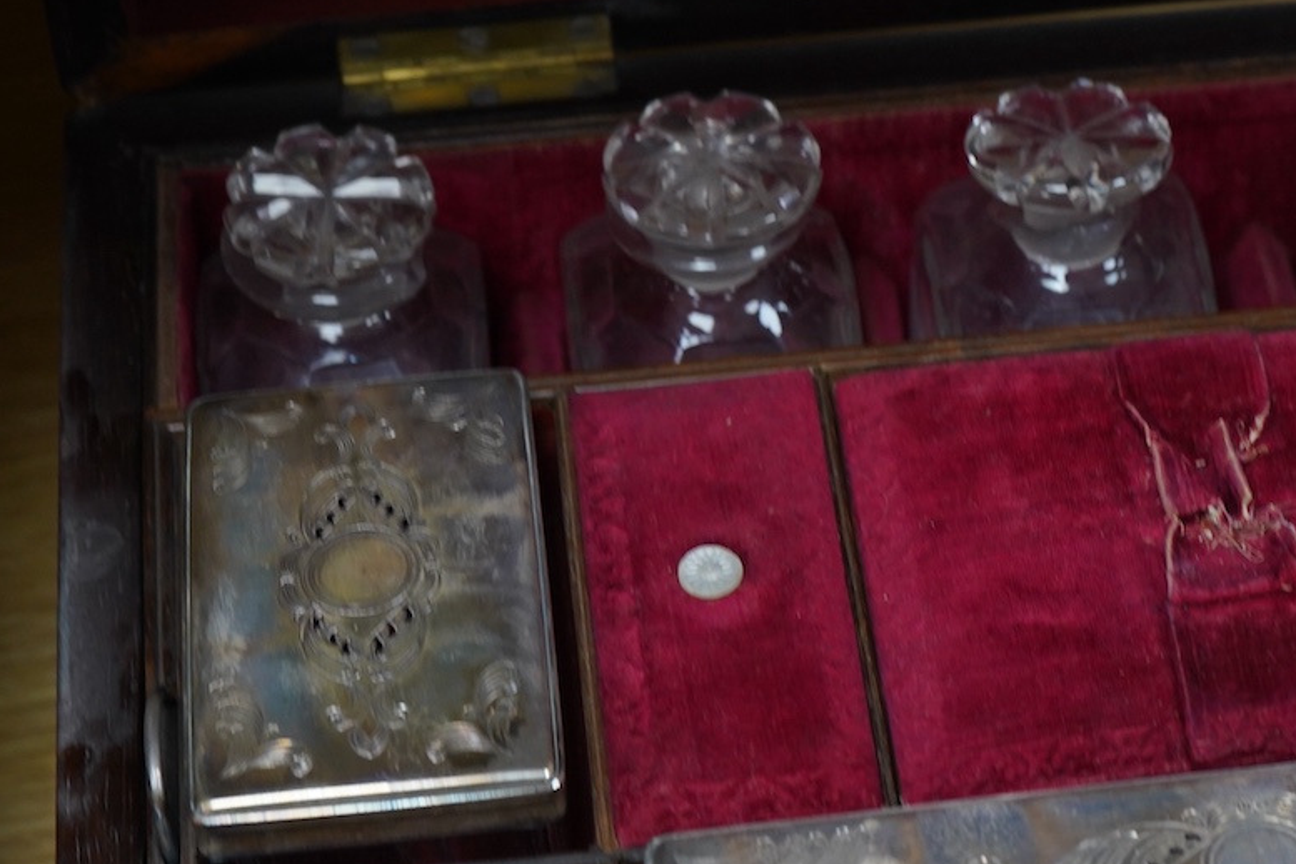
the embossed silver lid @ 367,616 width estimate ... 54 mm
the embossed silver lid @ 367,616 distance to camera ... 609 mm
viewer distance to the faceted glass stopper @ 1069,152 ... 674 mm
